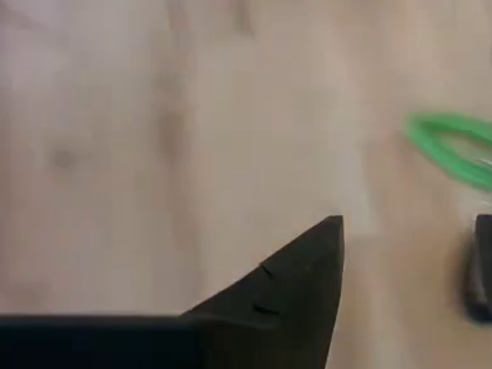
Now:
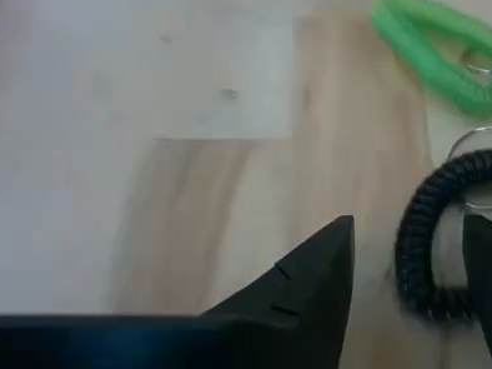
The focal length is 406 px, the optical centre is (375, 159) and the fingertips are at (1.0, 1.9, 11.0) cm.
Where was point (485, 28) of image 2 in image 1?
[485, 125]
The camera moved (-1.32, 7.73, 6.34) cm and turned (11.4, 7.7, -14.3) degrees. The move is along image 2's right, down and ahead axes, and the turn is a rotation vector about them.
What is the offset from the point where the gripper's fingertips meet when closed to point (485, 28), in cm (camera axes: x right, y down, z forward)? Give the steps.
Same point in image 1: (485, 125)
Lens distortion: small
Without the rotation = (485, 125) rotated by (-11.4, -7.7, 14.3) degrees = (424, 226)
Disparity in y = 226 - 28 = 198 px
Pixels from centre = 226 - 159 = 67 px
Depth = (focal length · move down - pixels from centre · move ahead) / disparity = (406 · 7.73 - 67 · 6.34) / 198 = (3138.38 - 424.78) / 198 = 2713.6 / 198 = 13.7 cm
Right of the camera = (x - centre x) · depth / focal length = (485 - 375) · 13.7 / 406 = 3.7 cm
Down from the camera = (y - centre y) · depth / focal length = (28 - 159) · 13.7 / 406 = -4.4 cm
Offset = (right, down, depth) - fingertips = (3.7, -4.4, 13.7) - (1.0, 1.9, 11.0) = (2.7, -6.3, 2.7) cm
Between the fingers? no
